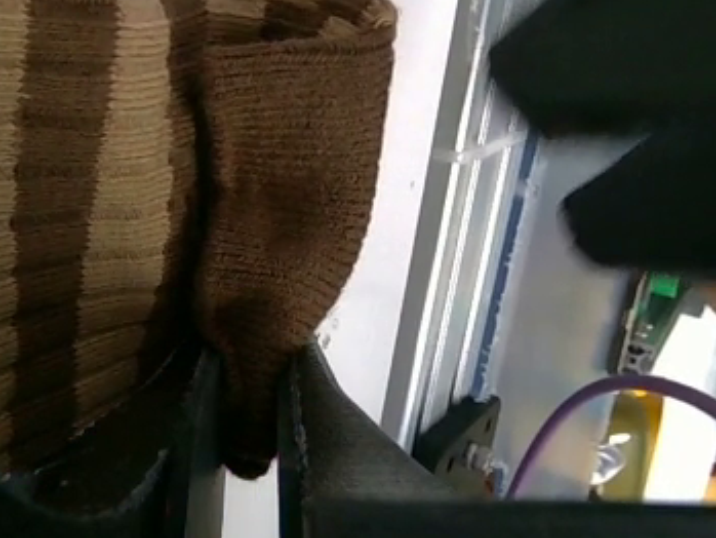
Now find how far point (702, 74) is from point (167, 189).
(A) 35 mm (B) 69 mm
(B) 69 mm
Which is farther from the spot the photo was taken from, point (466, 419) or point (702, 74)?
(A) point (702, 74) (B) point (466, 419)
(B) point (466, 419)
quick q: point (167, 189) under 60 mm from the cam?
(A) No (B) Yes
(A) No
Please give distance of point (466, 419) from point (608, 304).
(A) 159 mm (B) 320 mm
(B) 320 mm
